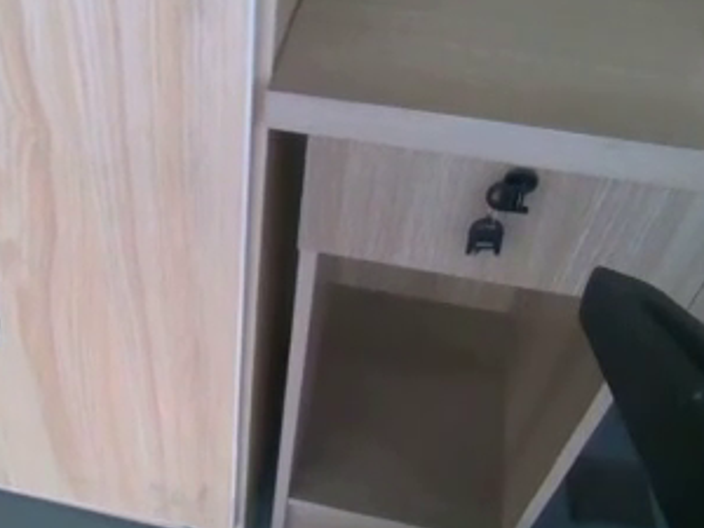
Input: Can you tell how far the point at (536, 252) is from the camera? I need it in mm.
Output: About 609 mm.
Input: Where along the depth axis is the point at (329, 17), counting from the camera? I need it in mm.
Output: About 600 mm.
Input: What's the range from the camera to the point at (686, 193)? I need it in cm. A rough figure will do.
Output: About 57 cm.
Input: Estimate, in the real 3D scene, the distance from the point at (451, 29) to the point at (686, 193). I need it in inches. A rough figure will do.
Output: About 8 in.
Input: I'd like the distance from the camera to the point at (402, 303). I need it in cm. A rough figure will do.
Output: About 118 cm.
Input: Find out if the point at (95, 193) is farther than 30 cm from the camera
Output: Yep.
